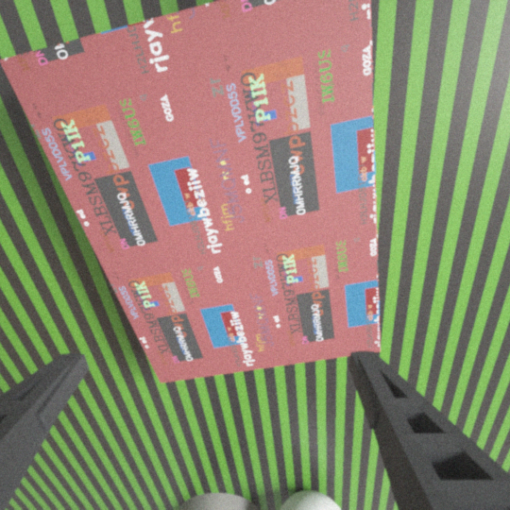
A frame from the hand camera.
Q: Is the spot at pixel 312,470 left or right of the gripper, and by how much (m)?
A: 0.064 right
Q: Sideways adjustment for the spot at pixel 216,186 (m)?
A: 0.009 left
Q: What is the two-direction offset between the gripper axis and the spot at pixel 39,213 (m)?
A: 0.119 left, 0.004 up
